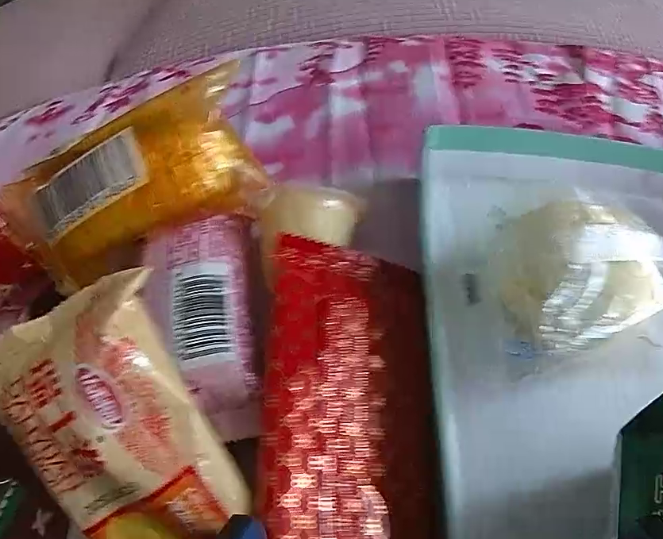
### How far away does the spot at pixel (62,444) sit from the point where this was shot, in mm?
108 millimeters

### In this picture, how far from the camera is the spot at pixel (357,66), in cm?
29.8 centimeters

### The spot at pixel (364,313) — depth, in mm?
161 millimeters

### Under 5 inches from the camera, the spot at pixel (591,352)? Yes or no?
no

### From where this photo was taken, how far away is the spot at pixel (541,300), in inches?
5.3 inches

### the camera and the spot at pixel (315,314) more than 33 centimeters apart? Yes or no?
no

